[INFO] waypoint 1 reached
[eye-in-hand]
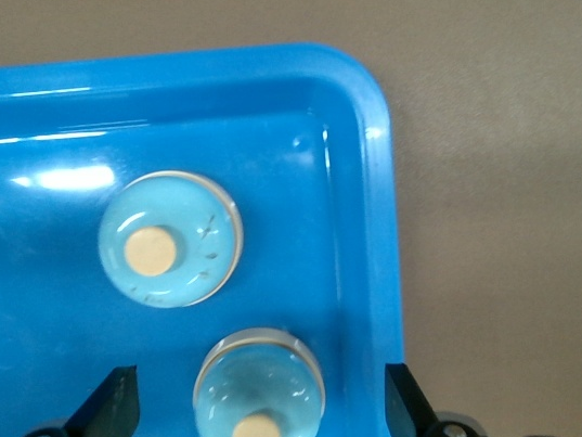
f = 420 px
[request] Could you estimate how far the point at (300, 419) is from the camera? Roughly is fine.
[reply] 18 centimeters
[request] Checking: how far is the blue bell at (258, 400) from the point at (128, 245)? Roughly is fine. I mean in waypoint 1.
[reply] 9 centimeters
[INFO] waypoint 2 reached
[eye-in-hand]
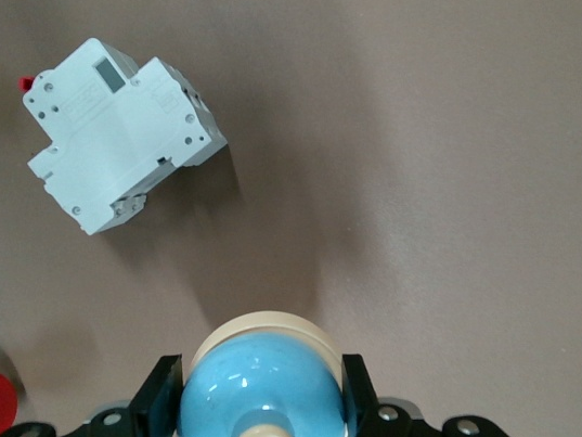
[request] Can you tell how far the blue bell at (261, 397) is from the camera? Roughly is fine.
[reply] 13 centimeters
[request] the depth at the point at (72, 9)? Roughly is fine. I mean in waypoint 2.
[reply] 21 centimeters
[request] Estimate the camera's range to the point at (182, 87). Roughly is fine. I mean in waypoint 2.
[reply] 18 centimeters
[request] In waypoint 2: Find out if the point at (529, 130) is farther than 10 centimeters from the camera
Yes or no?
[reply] Yes
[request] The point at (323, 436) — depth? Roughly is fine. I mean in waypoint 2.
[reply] 13 centimeters
